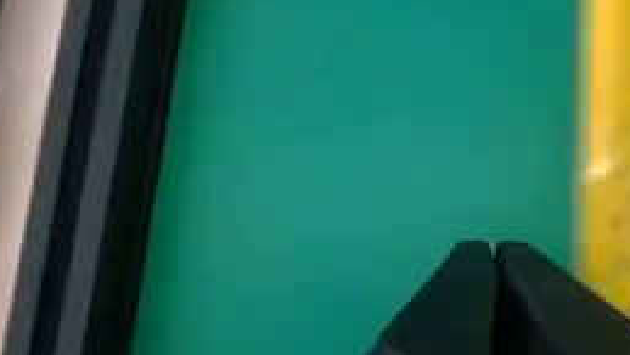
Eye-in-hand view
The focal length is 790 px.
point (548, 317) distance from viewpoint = 3.1 inches
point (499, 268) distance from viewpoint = 3.7 inches
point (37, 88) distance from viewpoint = 7.8 inches
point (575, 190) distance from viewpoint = 6.2 inches
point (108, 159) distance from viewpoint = 7.0 inches
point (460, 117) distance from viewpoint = 6.6 inches
